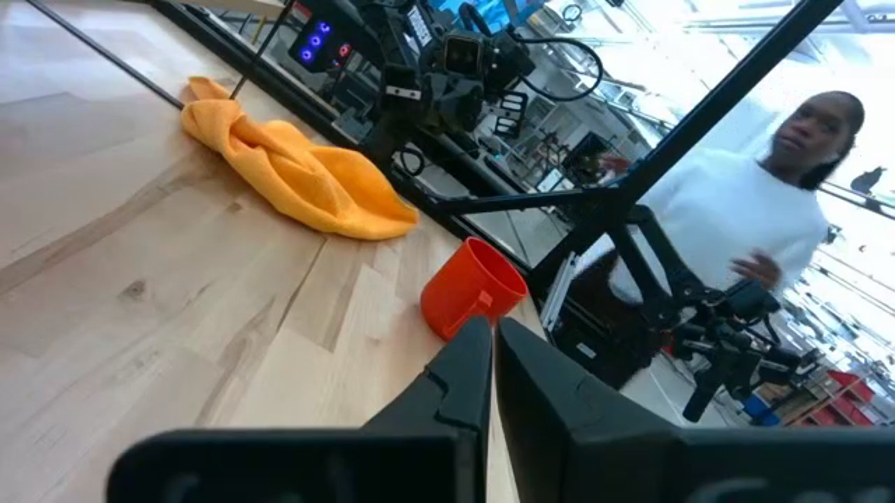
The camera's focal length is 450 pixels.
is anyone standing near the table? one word Yes
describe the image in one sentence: A tilted gripper view of a wooden tabletop with a red mug and a crumpled orange-yellow cloth, with robot equipment and a person in a white top in the background.
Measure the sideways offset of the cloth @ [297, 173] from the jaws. 161 millimeters left
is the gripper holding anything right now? No, the jaws look empty
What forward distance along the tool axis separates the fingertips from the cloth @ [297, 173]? 342 millimeters
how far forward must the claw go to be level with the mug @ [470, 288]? 323 millimeters
